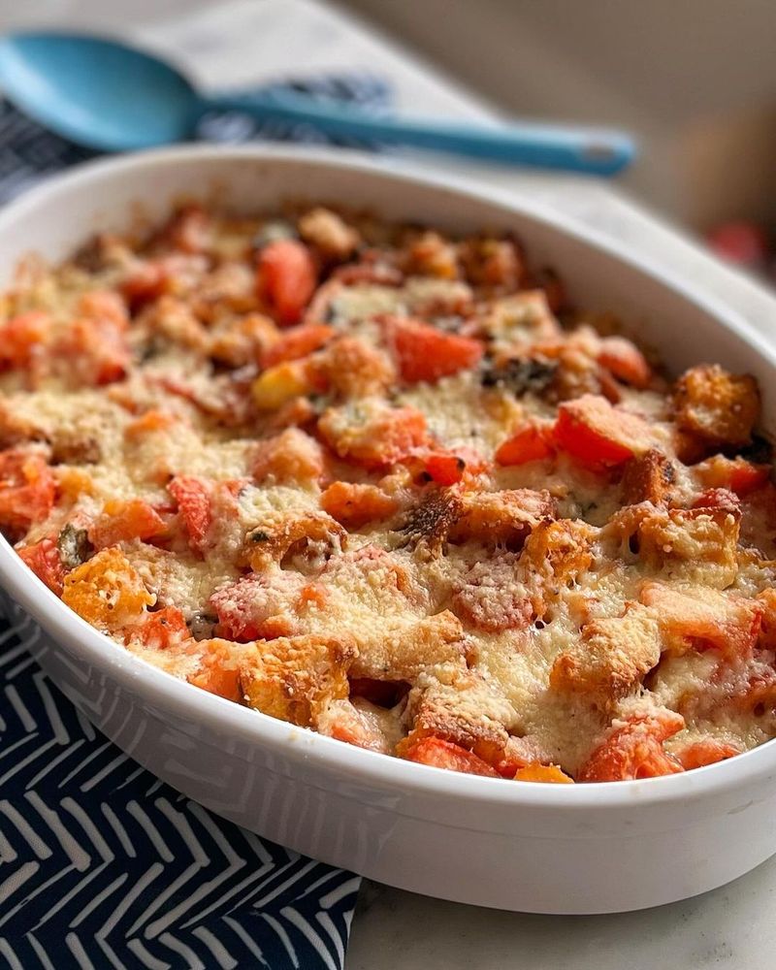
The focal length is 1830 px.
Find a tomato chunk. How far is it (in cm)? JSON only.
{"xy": [704, 620], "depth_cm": 51.9}
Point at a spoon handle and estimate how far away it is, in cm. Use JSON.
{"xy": [449, 134], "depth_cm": 75.0}
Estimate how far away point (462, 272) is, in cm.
67.0
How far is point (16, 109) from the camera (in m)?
0.776
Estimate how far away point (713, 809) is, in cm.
48.1
